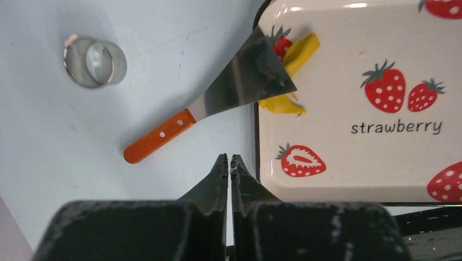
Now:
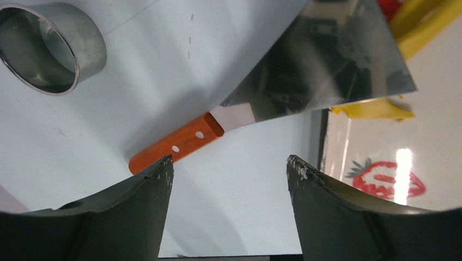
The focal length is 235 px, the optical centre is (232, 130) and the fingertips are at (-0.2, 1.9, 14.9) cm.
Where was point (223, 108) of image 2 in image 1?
[196, 105]
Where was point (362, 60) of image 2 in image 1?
[269, 74]
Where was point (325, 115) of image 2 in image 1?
[256, 112]
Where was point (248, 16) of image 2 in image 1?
[214, 53]
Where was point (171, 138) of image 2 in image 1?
[160, 127]
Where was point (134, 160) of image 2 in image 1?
[129, 147]
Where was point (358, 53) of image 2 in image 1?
[267, 71]
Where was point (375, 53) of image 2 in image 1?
[275, 70]
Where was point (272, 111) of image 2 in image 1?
[226, 106]
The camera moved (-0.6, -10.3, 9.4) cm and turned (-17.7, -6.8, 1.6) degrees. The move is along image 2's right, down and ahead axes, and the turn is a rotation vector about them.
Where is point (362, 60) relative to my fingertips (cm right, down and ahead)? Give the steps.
In image 1: (269, 74)
Lens distortion: small
Corrected for the turn = (269, 74) rotated by (17.7, 6.8, -1.6) degrees = (303, -17)
Disparity in y = -17 − 60 = -77 px
Pixels from centre = -17 − 130 = -147 px
Depth = (focal length × move down − pixels from centre × move ahead) / disparity = (235 × (-10.3) − (-147) × 9.4) / (-77) = (-2420.5 − (-1381.8)) / (-77) = -1038.7 / (-77) = 13.5 cm
Right of the camera = (x − centre x) × depth / focal length = (362 − 232) × 13.5 / 235 = 7.5 cm
Down from the camera = (y − centre y) × depth / focal length = (60 − 130) × 13.5 / 235 = -4.0 cm
From the fingertips = (right, down, depth) − fingertips = (7.5, -4.0, 13.5) − (-0.2, 1.9, 14.9) = (7.7, -5.9, -1.4) cm
Between the fingers? no
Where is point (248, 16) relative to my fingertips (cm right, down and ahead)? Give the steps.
In image 1: (214, 53)
Lens distortion: small
Corrected for the turn = (214, 53) rotated by (17.7, 6.8, -1.6) degrees = (238, -39)
Disparity in y = -39 − 16 = -55 px
Pixels from centre = -39 − 130 = -169 px
Depth = (focal length × move down − pixels from centre × move ahead) / disparity = (235 × (-10.3) − (-169) × 9.4) / (-55) = (-2420.5 − (-1588.6)) / (-55) = -831.9 / (-55) = 15.1 cm
Right of the camera = (x − centre x) × depth / focal length = (248 − 232) × 15.1 / 235 = 1.0 cm
Down from the camera = (y − centre y) × depth / focal length = (16 − 130) × 15.1 / 235 = -7.3 cm
From the fingertips = (right, down, depth) − fingertips = (1.0, -7.3, 15.1) − (-0.2, 1.9, 14.9) = (1.2, -9.2, 0.2) cm
Between the fingers? no
